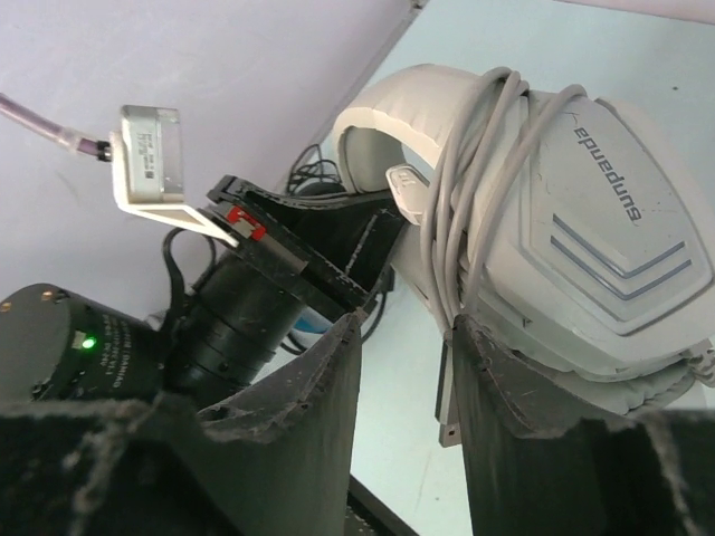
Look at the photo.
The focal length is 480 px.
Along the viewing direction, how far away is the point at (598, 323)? Approximately 14.5 cm
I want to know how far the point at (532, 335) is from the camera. Approximately 15.9 cm
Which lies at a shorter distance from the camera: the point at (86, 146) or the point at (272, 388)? The point at (272, 388)
